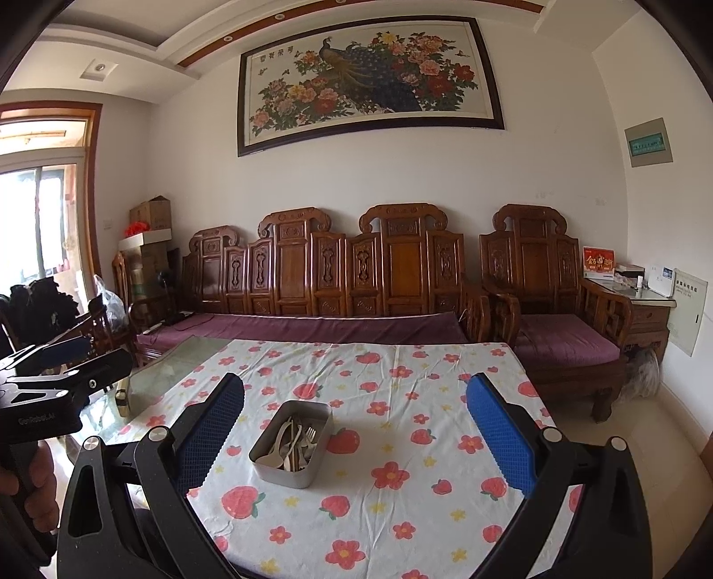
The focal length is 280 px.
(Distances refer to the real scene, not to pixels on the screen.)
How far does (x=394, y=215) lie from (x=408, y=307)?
545 mm

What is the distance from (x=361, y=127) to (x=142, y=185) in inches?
85.72

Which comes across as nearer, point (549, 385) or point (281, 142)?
point (549, 385)

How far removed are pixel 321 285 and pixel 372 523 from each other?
145.0 cm

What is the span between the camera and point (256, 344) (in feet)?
3.46

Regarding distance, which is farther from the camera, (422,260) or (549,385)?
(422,260)

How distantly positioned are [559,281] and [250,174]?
217.8 cm

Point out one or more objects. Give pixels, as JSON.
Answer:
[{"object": "tall wood-framed glass door", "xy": [43, 223]}]

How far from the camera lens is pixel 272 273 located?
177.1 cm

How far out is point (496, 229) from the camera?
1.43 meters

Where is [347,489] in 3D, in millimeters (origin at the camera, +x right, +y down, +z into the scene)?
(-13, 339, 410)

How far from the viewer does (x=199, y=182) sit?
1820 millimetres

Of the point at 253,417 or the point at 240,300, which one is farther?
the point at 240,300

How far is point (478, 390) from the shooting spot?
0.328ft

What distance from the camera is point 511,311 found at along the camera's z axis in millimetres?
948

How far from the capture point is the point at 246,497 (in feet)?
1.24

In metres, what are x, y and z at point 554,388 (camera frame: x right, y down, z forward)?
(0.842, 0.370, 0.892)

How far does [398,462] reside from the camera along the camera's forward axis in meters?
0.47
